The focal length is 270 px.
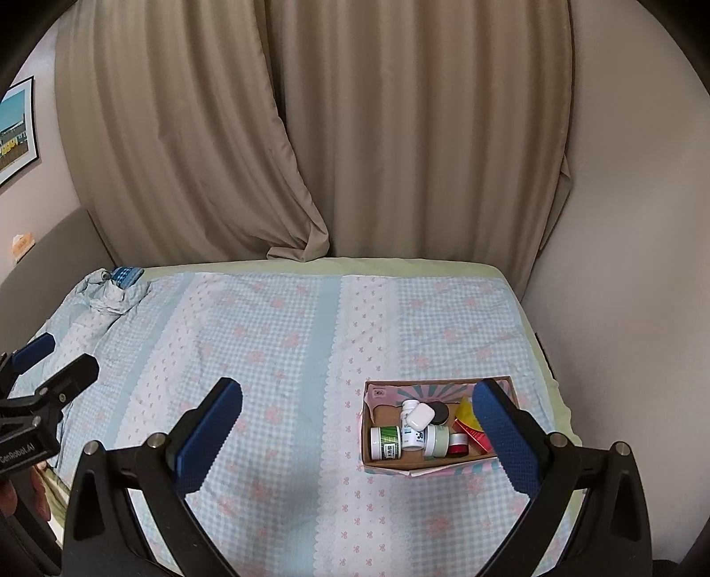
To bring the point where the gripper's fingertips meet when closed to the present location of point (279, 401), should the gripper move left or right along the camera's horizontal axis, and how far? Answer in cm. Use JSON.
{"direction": "left", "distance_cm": 18.1}

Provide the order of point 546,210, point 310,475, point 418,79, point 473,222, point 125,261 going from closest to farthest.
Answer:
1. point 310,475
2. point 418,79
3. point 546,210
4. point 473,222
5. point 125,261

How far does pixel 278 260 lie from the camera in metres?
1.01

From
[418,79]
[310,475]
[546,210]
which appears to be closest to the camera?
[310,475]

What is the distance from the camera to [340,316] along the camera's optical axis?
787 mm

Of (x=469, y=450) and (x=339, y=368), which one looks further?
(x=339, y=368)

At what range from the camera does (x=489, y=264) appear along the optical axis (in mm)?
1003

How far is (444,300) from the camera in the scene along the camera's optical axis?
805 mm

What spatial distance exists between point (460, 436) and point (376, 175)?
778mm

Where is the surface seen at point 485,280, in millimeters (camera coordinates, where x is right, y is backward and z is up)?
(445, -859, 80)

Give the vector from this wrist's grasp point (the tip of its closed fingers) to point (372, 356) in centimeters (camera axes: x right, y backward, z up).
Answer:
(4.3, -55.5, -9.8)

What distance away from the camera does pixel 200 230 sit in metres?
0.95

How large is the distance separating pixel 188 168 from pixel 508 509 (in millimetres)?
1403

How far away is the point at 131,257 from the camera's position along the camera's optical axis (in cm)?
106.5

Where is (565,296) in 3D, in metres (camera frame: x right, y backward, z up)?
(0.713, -0.723, 0.023)

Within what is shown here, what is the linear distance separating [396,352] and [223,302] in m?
0.58

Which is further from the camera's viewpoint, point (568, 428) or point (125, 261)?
point (125, 261)

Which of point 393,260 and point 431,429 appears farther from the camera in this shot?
point 393,260

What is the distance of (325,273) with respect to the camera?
928mm

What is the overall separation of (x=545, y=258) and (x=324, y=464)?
98.5 cm

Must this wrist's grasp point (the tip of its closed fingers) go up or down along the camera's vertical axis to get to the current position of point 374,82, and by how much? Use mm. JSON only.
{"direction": "up", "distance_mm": 666}

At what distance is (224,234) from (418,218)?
77.3cm

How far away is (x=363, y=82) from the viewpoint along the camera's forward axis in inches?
23.07

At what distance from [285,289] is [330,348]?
282mm

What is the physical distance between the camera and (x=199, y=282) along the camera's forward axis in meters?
0.92

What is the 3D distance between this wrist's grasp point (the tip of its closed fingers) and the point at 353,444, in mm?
477

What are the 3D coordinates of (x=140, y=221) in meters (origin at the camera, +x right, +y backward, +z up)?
(-0.982, -0.922, 0.375)
